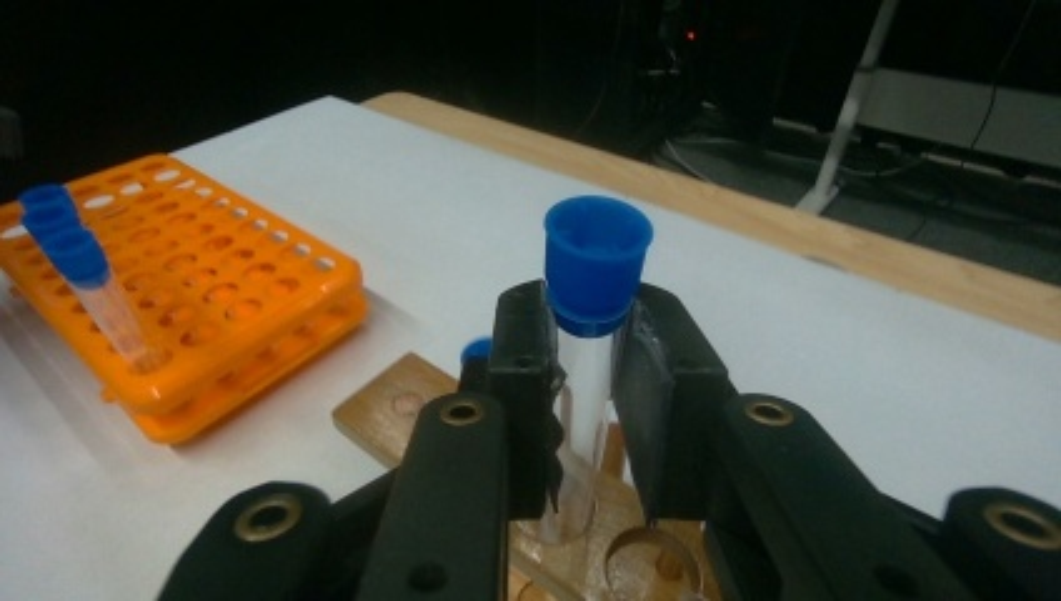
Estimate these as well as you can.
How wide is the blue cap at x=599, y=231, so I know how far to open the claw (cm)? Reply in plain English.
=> Edge to edge, the blue cap at x=599, y=231 spans 1.3 cm.
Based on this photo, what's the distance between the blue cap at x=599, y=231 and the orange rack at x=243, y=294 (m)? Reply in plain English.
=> Measured in 3D, the distance from the blue cap at x=599, y=231 to the orange rack at x=243, y=294 is 0.254 m.
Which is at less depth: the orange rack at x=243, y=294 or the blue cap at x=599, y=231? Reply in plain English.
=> Weighing the orange rack at x=243, y=294 against the blue cap at x=599, y=231 for camera distance, the nearer is the blue cap.
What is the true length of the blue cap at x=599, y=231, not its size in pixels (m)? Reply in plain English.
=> The true length of the blue cap at x=599, y=231, not its pixel size, is 0.021 m.
